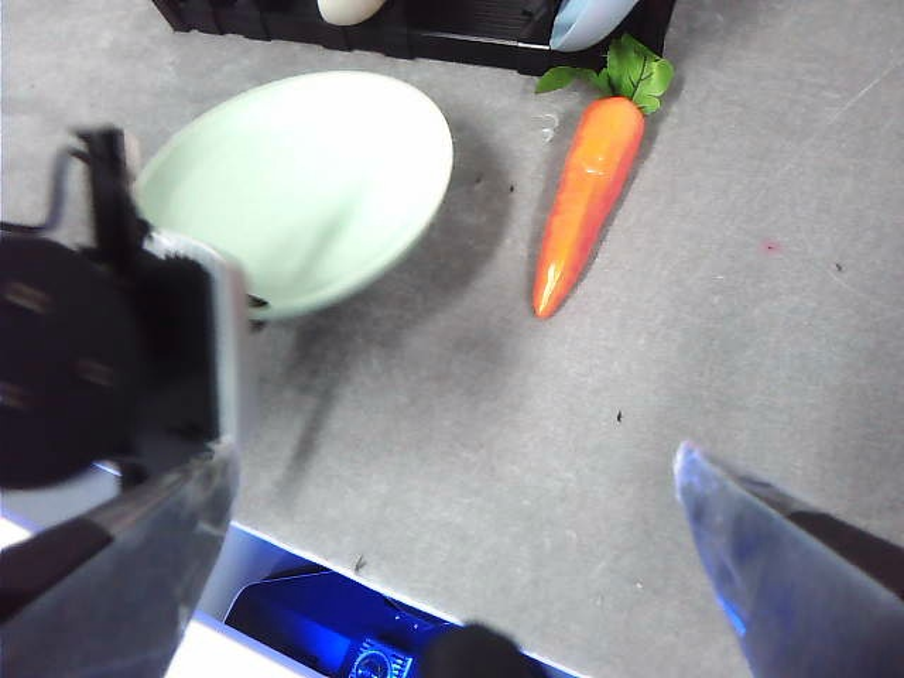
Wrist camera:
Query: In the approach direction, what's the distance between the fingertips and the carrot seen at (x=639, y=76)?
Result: 30.7 centimeters forward.
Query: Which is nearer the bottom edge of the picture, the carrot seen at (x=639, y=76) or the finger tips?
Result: The finger tips are closer to the bottom edge than the carrot seen at (x=639, y=76).
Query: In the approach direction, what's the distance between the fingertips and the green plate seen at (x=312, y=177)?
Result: 29.6 centimeters forward.
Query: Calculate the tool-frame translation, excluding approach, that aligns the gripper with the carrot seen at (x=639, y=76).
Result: Move the gripper 10.9 centimeters to the right and 7.9 centimeters up.
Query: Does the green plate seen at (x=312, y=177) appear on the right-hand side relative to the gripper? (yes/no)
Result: no
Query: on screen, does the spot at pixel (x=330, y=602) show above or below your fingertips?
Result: The spot at pixel (x=330, y=602) appears below the fingertips in the image.
